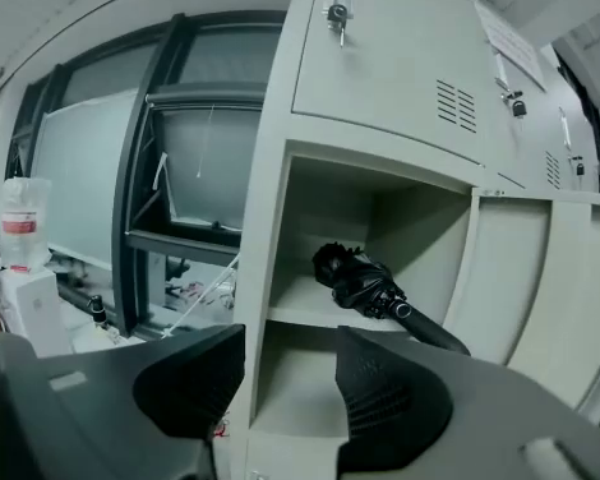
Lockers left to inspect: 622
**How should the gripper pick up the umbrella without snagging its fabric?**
Grip it firmly by the handle and draw it straight out of the compartment.

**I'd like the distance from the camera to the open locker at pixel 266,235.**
19.7 centimetres.

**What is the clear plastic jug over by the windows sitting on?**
It is sitting on top of a white dispenser-like stand.

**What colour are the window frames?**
Dark grey or black

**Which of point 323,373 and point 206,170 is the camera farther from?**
Point 206,170.

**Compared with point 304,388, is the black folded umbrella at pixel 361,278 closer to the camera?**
Yes.

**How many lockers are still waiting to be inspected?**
622 lockers

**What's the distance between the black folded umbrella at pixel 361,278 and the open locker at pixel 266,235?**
16.7 centimetres.

